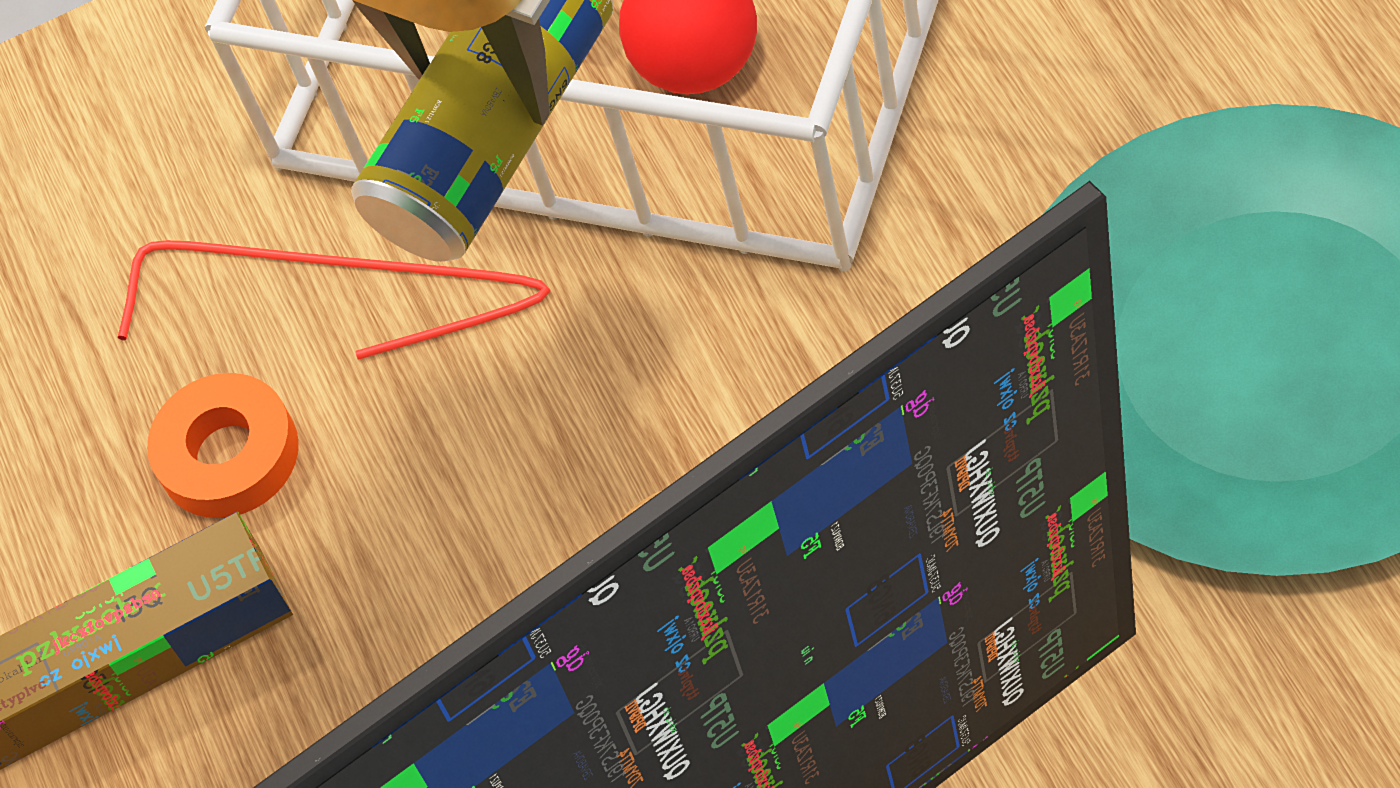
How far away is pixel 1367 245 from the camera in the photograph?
1410mm

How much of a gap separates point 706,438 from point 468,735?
52.4 cm

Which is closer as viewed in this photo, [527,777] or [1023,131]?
[527,777]

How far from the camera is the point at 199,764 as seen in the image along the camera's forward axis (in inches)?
54.06

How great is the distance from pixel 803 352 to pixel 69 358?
0.375m

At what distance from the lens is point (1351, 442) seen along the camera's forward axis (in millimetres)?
1359

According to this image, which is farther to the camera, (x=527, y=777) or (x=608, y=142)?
(x=608, y=142)

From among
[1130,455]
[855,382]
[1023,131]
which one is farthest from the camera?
[1023,131]

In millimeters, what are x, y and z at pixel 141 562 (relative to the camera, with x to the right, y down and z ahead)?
(-261, 79, 1388)

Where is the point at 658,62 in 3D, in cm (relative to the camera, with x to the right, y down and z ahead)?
(-2.1, -16.6, 148.0)

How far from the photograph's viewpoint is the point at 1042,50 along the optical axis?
1.501 m

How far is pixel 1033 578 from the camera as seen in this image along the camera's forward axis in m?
1.089

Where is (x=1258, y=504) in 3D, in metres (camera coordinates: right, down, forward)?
(0.254, 0.050, 1.346)

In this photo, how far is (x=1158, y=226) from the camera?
143.0cm

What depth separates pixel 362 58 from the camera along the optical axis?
4.642ft

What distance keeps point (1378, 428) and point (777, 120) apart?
31.0 centimetres

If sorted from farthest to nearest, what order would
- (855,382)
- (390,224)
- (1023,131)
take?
1. (1023,131)
2. (390,224)
3. (855,382)

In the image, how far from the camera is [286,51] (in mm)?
1428

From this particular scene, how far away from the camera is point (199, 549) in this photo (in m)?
1.386

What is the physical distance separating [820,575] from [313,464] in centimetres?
52.0

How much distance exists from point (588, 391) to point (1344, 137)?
385 millimetres

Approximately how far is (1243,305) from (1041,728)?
0.770 feet

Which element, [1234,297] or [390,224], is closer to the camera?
[390,224]
